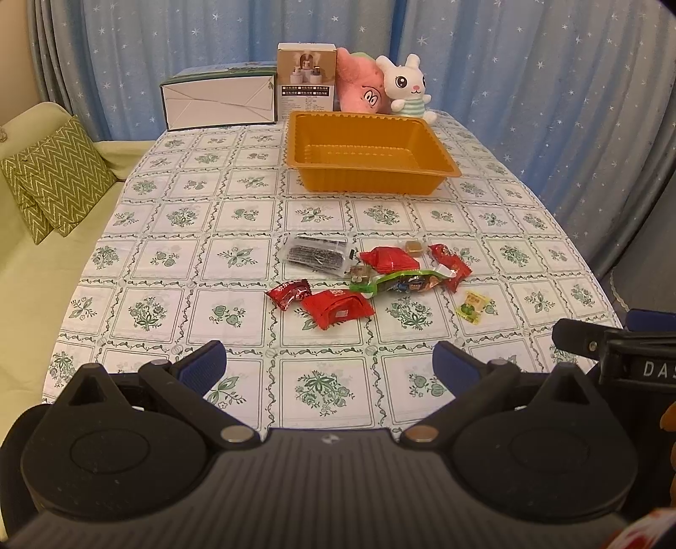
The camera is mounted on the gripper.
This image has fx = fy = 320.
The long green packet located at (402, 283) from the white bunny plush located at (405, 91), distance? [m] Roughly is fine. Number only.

0.52

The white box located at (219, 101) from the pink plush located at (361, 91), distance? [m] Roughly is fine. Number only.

0.33

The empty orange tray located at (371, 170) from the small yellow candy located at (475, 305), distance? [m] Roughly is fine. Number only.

0.24

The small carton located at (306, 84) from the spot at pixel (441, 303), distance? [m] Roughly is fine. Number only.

0.56

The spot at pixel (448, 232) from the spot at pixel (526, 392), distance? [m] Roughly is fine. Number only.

0.40

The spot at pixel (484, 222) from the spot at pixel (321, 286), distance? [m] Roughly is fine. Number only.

0.30

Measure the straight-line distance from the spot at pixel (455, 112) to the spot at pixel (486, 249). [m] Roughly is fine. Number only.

0.69

